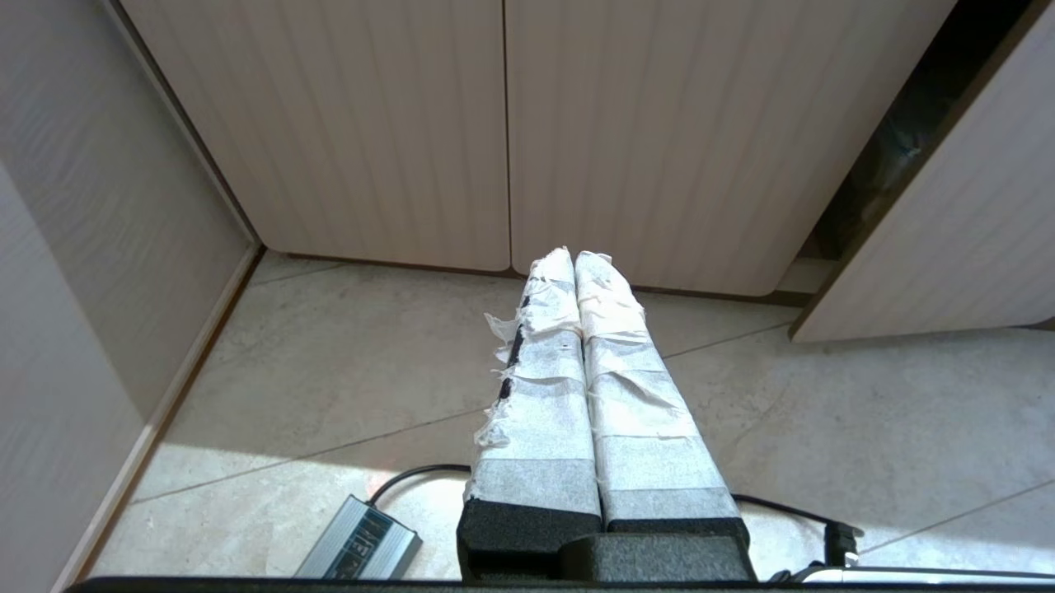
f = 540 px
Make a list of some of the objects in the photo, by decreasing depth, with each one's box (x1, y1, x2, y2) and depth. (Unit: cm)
beige wooden cabinet: [0, 0, 257, 591]; 68.4 cm
beige wooden cabinet: [123, 0, 952, 295]; 65.4 cm

